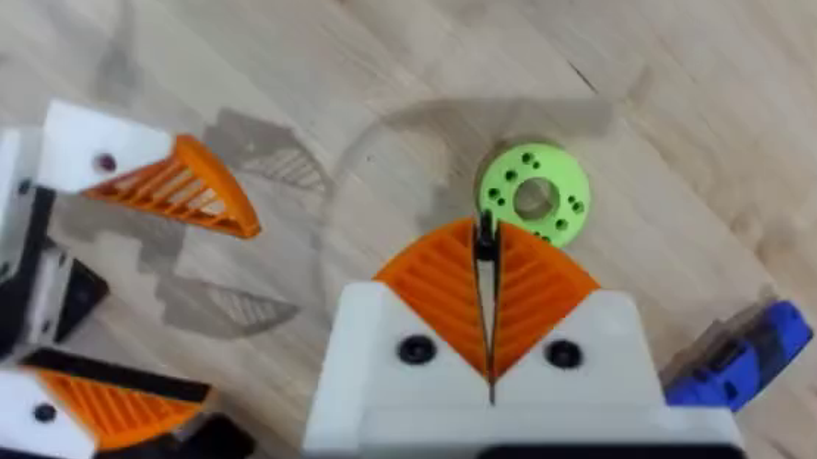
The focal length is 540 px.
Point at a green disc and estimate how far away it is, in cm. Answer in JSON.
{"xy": [533, 196], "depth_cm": 44.4}
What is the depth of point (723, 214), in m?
0.467
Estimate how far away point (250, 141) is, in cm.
41.8
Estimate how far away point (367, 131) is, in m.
0.426
